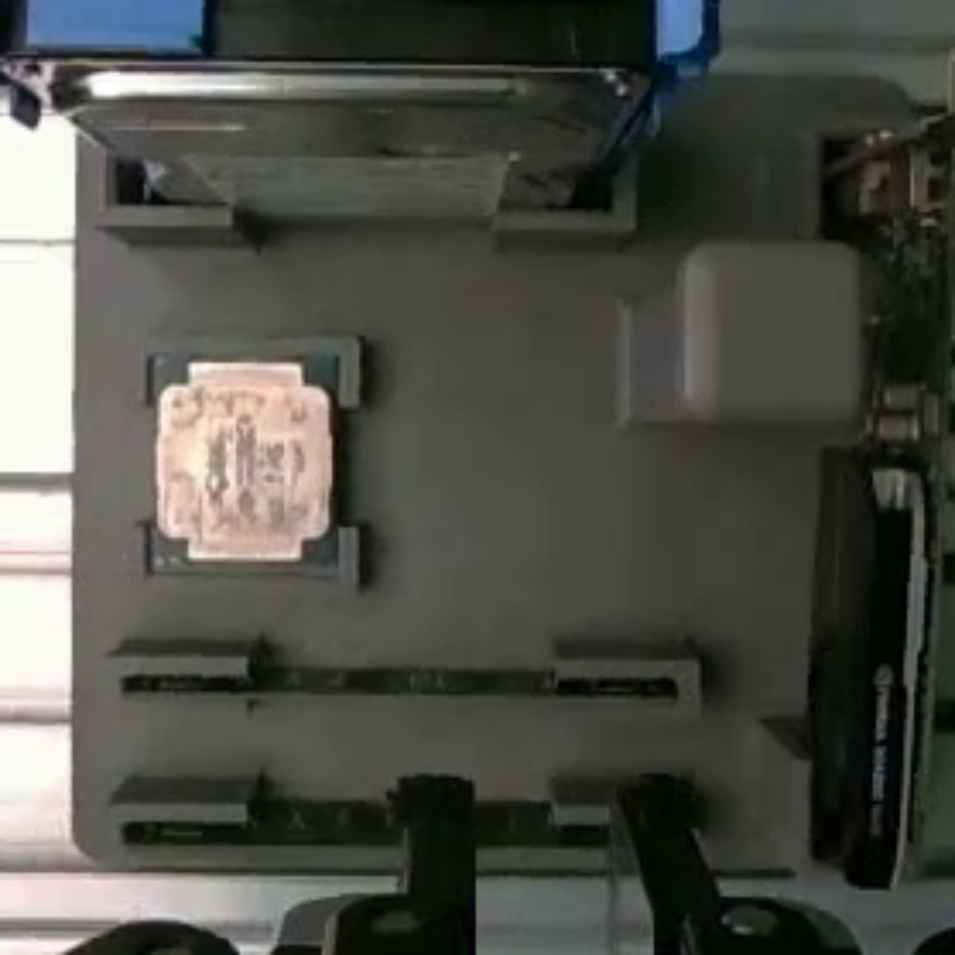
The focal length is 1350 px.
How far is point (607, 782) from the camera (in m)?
0.35
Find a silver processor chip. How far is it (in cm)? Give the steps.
Position in the image: (244, 433)
Endpoints: (244, 364), (244, 559)
Span in pixels = 559 - 364 = 195 px
Physical span ≈ 4.9 cm
Depth = focal length × physical span / span in pixels = 1350 × 4.9 / 195 = 33.9 cm
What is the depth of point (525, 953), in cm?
35.7
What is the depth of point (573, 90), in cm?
21.0
